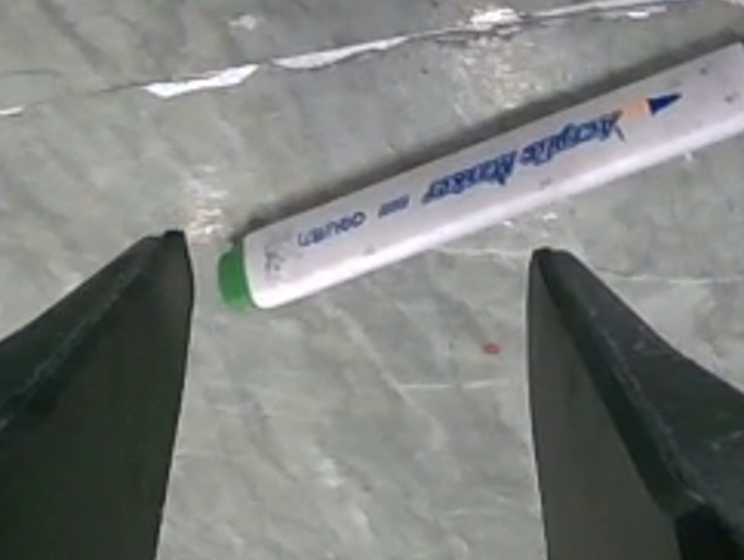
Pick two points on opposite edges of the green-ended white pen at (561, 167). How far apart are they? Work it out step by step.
Physical size ~ 1.2 cm
Endpoints: (544, 121), (572, 196)
Size in pixels = sqrt((572 - 544)**2 + (196 - 121)**2) = 80 px
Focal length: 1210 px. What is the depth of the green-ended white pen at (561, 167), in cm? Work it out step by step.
Depth = focal length * physical size / size in pixels = 1210 * 1.2 / 80 = 18.1 cm
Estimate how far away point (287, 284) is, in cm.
19.4
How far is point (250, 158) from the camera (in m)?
0.198
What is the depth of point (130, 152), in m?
0.200
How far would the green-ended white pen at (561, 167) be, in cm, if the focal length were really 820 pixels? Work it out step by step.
Depth = focal length * physical size / size in pixels = 820 * 1.2 / 80 = 12.3 cm
